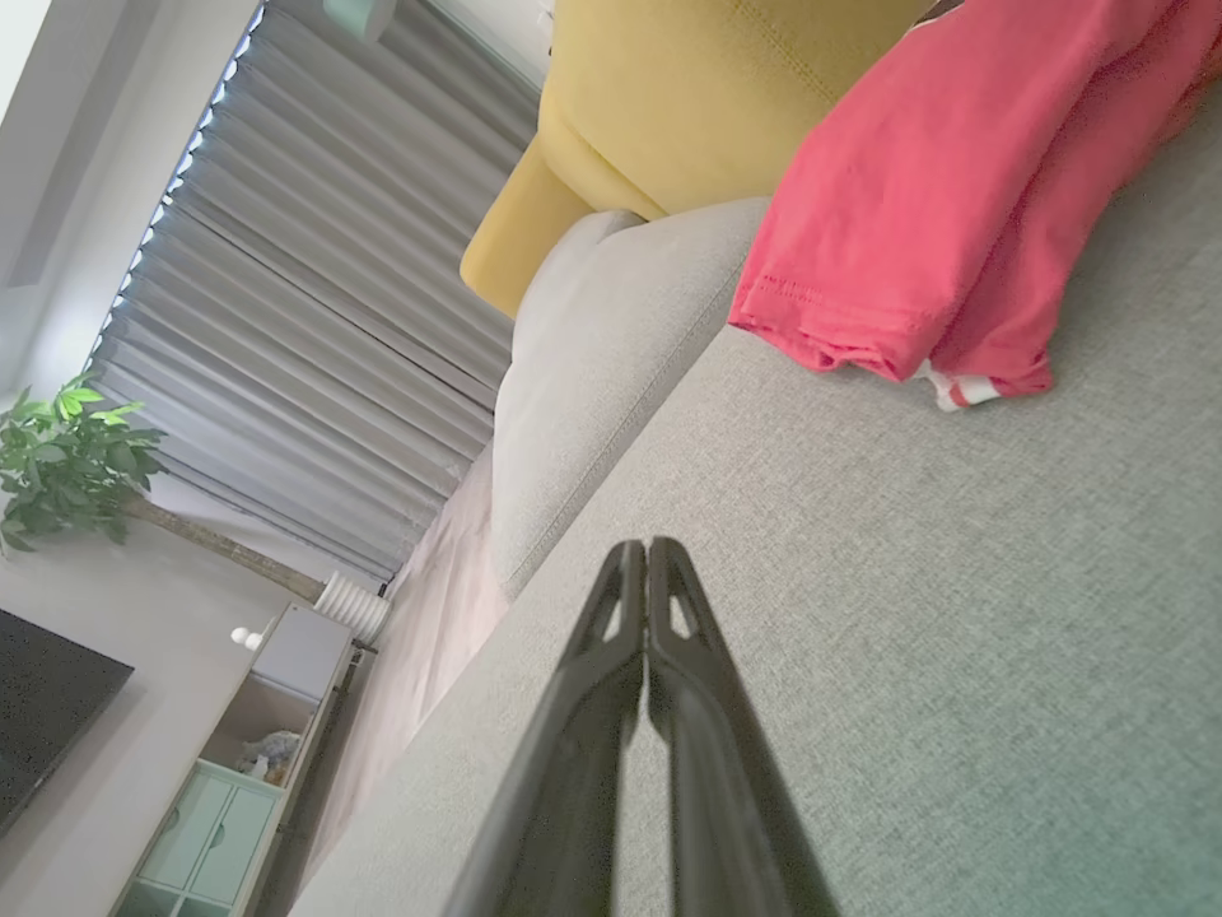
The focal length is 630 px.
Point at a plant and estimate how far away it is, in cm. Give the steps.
Position in the image: (65, 465)
Opposite edges: (22, 550), (105, 401)
Span in the image = √((105 − 22)² + (550 − 401)²) = 171 px
Actual span ≈ 77.3 cm
Distance from the camera = focal length × actual span / span in the image = 630 × 77.3 / 171 = 284.8 cm
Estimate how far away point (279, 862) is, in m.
2.493
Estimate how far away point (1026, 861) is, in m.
0.128
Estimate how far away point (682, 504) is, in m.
0.313
